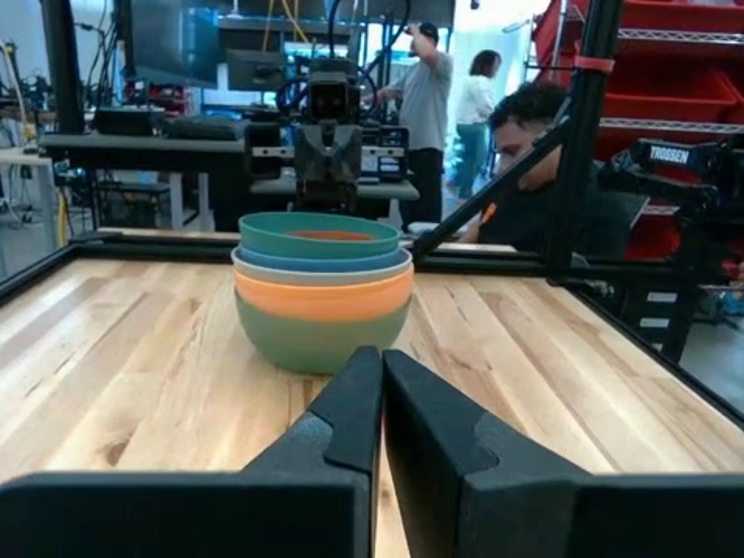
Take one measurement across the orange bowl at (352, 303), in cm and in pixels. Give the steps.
Physical size ~ 15.0 cm
Opposite edges: (243, 297), (411, 292)
Size in pixels = sqrt((411 - 243)**2 + (297 - 292)**2) = 168 px
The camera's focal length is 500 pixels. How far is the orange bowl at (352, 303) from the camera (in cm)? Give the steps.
Depth = focal length * physical size / size in pixels = 500 * 15.0 / 168 = 44.6 cm
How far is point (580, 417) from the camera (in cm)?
42.3
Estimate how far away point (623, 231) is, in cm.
116.7
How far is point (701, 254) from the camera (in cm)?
76.5
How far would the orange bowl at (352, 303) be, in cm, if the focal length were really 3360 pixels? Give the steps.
Depth = focal length * physical size / size in pixels = 3360 * 15.0 / 168 = 300.0 cm
